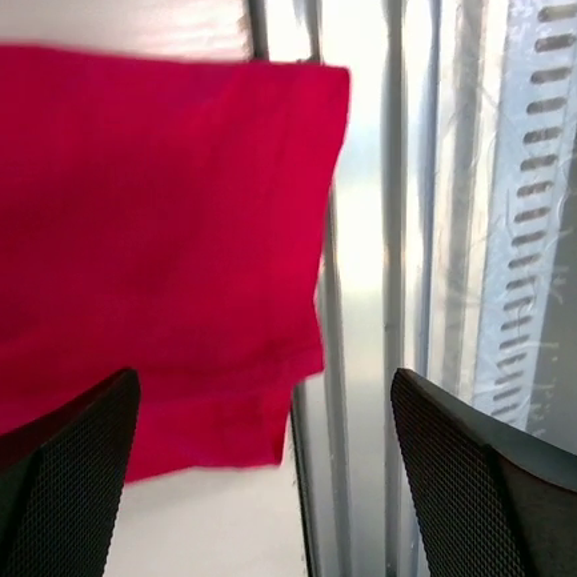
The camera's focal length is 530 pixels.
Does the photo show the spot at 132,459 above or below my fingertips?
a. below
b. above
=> a
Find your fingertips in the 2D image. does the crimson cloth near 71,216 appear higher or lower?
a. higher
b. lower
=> a
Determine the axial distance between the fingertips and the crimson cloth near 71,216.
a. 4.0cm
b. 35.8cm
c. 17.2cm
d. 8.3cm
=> a
